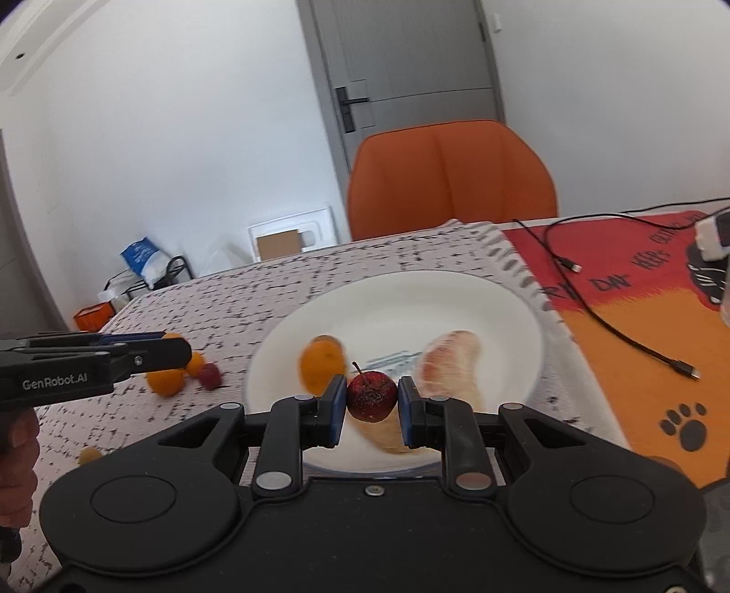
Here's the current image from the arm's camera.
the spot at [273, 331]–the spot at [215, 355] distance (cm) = 10.1
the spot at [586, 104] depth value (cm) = 76.5
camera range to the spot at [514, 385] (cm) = 18.6
